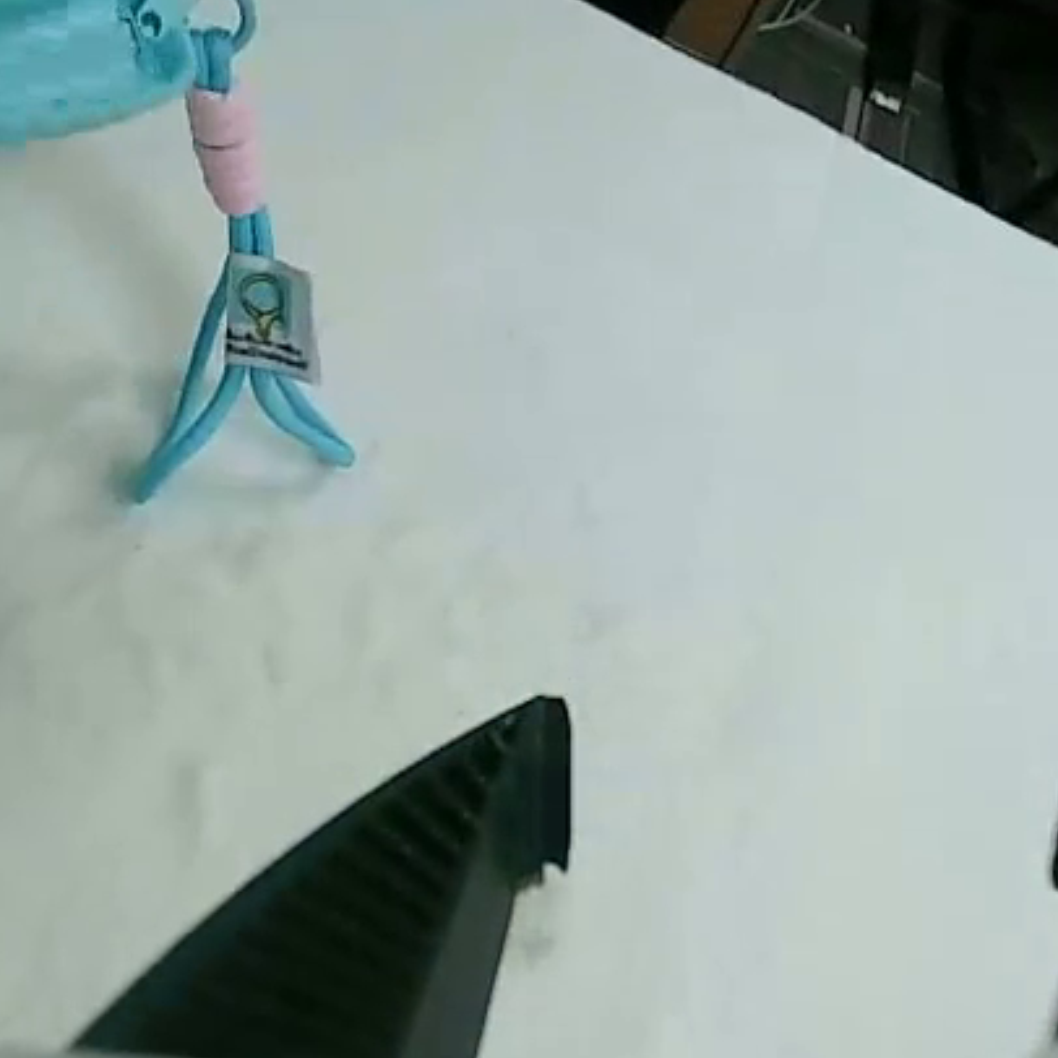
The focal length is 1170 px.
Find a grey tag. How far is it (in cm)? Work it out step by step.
Pixel: (272, 303)
Endpoints: (229, 316), (312, 320)
Size in the image = sqrt((312 - 229)^2 + (320 - 316)^2) = 83 px
Real size: about 2.1 cm
Distance from the camera = focal length * real size / size in the image = 1170 * 2.1 / 83 = 29.6 cm
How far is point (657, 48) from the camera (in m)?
0.512
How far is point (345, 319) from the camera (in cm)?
38.2
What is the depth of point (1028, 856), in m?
0.387
